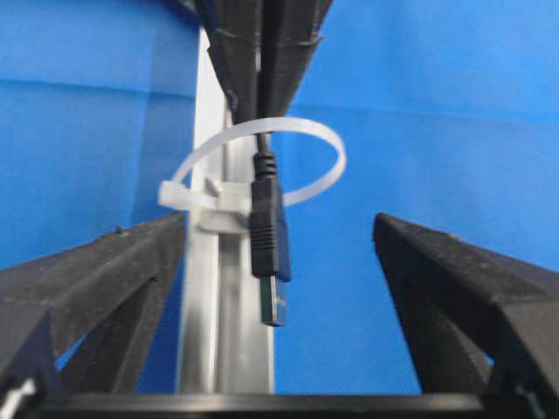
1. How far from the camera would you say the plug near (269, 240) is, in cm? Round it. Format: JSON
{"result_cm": 14}
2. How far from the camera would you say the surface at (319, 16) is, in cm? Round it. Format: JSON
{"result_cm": 15}
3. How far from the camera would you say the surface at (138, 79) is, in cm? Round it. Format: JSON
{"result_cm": 26}
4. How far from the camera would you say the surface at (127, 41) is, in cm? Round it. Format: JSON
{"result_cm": 27}
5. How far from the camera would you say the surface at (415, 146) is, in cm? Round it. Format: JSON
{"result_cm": 26}
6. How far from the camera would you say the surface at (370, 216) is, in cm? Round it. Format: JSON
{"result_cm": 24}
